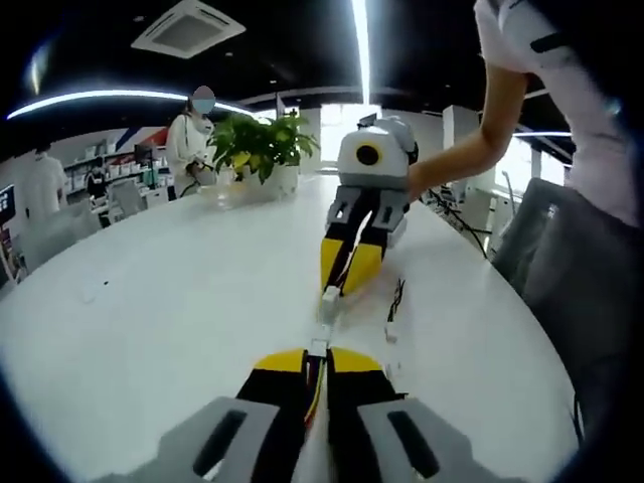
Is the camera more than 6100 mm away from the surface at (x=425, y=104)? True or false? false
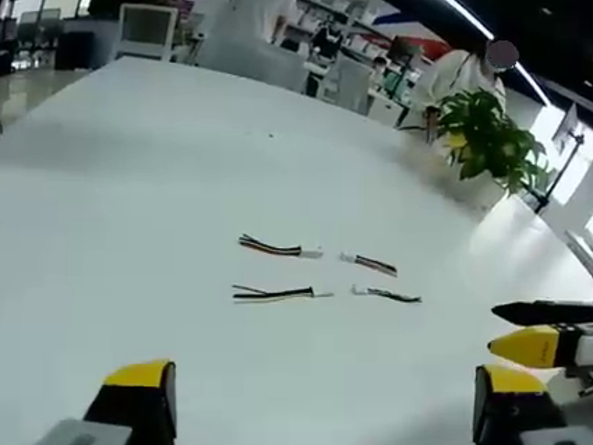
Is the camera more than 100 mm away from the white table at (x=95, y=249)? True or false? true
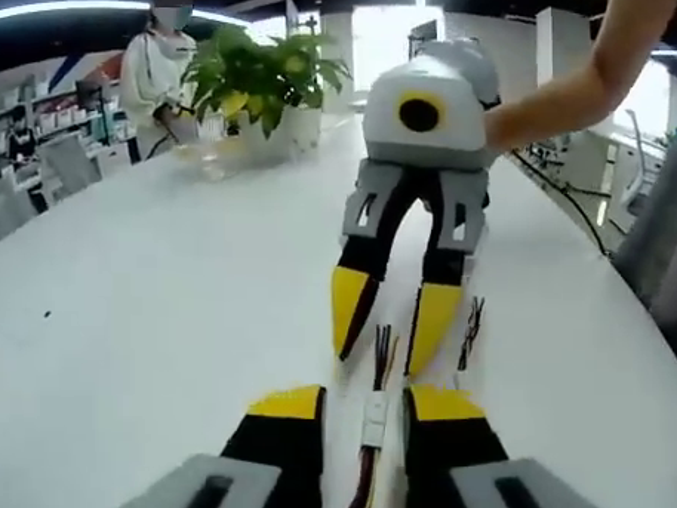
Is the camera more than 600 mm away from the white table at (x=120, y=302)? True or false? false
